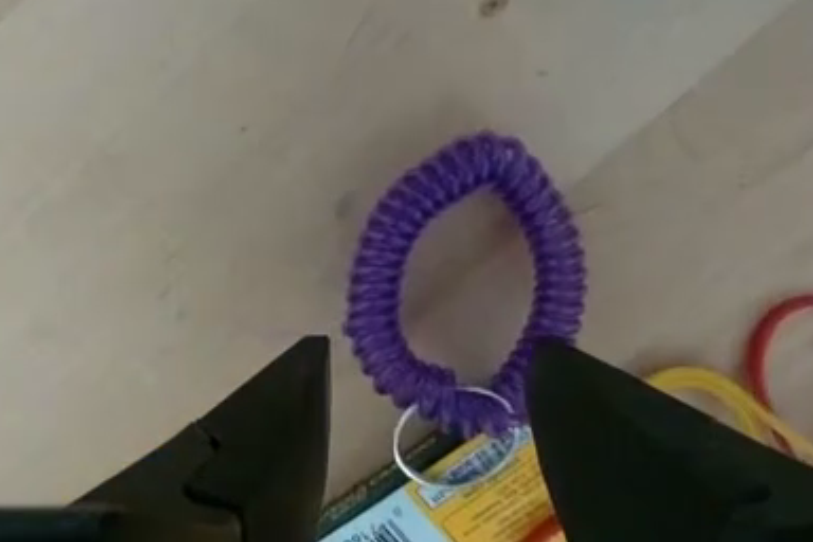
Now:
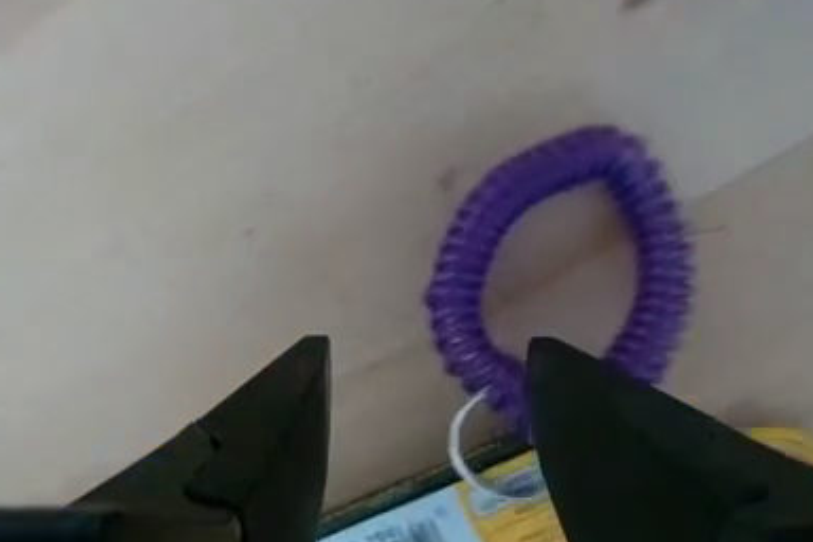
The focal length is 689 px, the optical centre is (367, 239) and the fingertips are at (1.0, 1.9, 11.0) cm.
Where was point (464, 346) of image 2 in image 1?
[392, 366]
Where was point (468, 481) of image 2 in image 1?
[415, 479]
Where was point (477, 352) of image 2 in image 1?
[405, 369]
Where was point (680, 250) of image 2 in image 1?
[570, 239]
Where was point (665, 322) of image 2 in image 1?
[566, 309]
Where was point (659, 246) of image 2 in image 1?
[550, 238]
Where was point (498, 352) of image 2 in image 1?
[424, 365]
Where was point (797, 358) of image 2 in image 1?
[684, 303]
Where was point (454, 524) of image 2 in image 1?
[410, 518]
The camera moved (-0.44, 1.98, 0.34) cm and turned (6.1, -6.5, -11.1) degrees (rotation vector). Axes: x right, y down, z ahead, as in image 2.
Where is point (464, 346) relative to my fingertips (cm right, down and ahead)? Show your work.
In image 1: (392, 366)
Lens distortion: small
Corrected for the turn = (392, 366) rotated by (-6.1, 6.5, 11.1) degrees = (439, 455)
Shift in y = 455 - 346 = 109 px
Pixels from centre = 455 - 239 = 216 px
Depth = (focal length * move down - pixels from centre * move ahead) / shift = (689 * 1.98 - 216 * 0.34) / 109 = (1364.22 - 73.44) / 109 = 1290.78 / 109 = 11.8 cm
Right of the camera = (x - centre x) * depth / focal length = (464 - 367) * 11.8 / 689 = 1.7 cm
Down from the camera = (y - centre y) * depth / focal length = (346 - 239) * 11.8 / 689 = 1.8 cm
Offset = (right, down, depth) - fingertips = (1.7, 1.8, 11.8) - (1.0, 1.9, 11.0) = (0.7, -0.1, 0.8) cm
Between the fingers? maybe
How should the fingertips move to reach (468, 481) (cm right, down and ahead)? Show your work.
In image 1: (415, 479)
Lens distortion: small
Corrected for the turn = (415, 479) rotated by (-6.1, 6.5, 11.1) degrees = (441, 580)
Shift in y = 580 - 481 = 99 px
Pixels from centre = 580 - 239 = 341 px
Depth = (focal length * move down - pixels from centre * move ahead) / shift = (689 * 1.98 - 341 * 0.34) / 99 = (1364.22 - 115.94) / 99 = 1248.28 / 99 = 12.6 cm
Right of the camera = (x - centre x) * depth / focal length = (468 - 367) * 12.6 / 689 = 1.8 cm
Down from the camera = (y - centre y) * depth / focal length = (481 - 239) * 12.6 / 689 = 4.4 cm
Offset = (right, down, depth) - fingertips = (1.8, 4.4, 12.6) - (1.0, 1.9, 11.0) = (0.8, 2.5, 1.6) cm
Between the fingers? no
